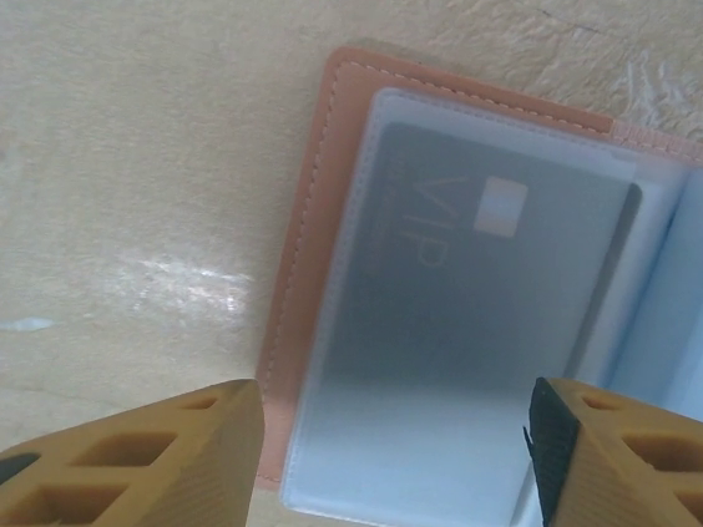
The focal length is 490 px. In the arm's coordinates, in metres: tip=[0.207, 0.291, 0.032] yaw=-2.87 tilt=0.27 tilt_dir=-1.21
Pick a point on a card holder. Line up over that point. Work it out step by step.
Card holder: at (306, 253)
Going straight down, the gripper lands at: (401, 365)
Gap right in the picture ≈ -0.021 m
Gap up in the picture ≈ 0.024 m
Picture right, in the arm's axes = (cos(yaw), sin(yaw)) = (cos(-2.87), sin(-2.87)) = (-0.963, -0.268)
Picture up, in the arm's axes = (-sin(yaw), cos(yaw)) = (0.268, -0.963)
Move = gap right × picture right + gap up × picture up = -0.021 × (-0.963, -0.268) + 0.024 × (0.268, -0.963) = (0.027, -0.017) m
Goal = tip + move = (0.207, 0.291) + (0.027, -0.017) = (0.234, 0.274) m
Distance to move = √(0.027² + (-0.017)²) = 0.032 m
Lined up already (within 0.02 m)? 0.032 ≥ 0.02, so no
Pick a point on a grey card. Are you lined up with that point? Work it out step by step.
Grey card: at (499, 290)
Going straight down, the gripper lands at: (401, 365)
Gap right in the picture ≈ 0.020 m
Gap up in the picture ≈ 0.017 m
Picture right, in the arm's axes = (cos(yaw), sin(yaw)) = (cos(-2.87), sin(-2.87)) = (-0.963, -0.268)
Picture up, in the arm's axes = (-sin(yaw), cos(yaw)) = (0.268, -0.963)
Move = gap right × picture right + gap up × picture up = 0.020 × (-0.963, -0.268) + 0.017 × (0.268, -0.963) = (-0.015, -0.022) m
Goal = tip + move = (0.207, 0.291) + (-0.015, -0.022) = (0.192, 0.269) m
Distance to move = √((-0.015)² + (-0.022)²) = 0.027 m
Lined up (within 0.02 m)? 0.027 ≥ 0.02, so no
